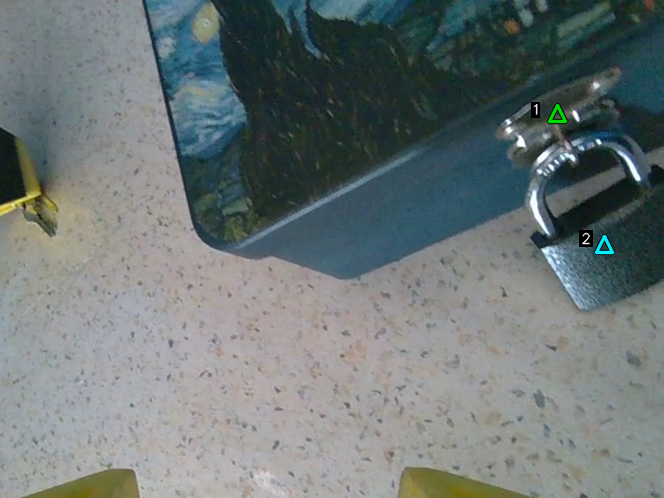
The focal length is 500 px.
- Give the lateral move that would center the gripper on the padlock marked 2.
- Right: 8.5 centimetres
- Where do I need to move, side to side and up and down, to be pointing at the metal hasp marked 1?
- Right: 5.8 centimetres / up: 6.4 centimetres
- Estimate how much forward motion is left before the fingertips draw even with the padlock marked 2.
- About 5.0 centimetres
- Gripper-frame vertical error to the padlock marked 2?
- Up: 3.2 centimetres
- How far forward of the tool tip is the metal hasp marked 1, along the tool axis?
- About 3.7 centimetres
